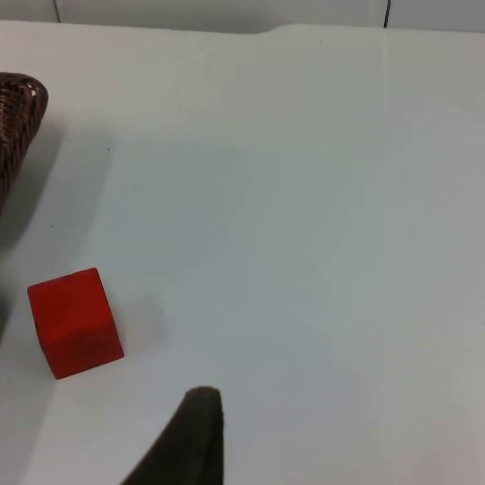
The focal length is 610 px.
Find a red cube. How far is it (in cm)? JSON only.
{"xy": [76, 321], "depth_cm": 39.9}
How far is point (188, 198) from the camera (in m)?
0.54
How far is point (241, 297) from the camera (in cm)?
47.1
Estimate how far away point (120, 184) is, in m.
0.55
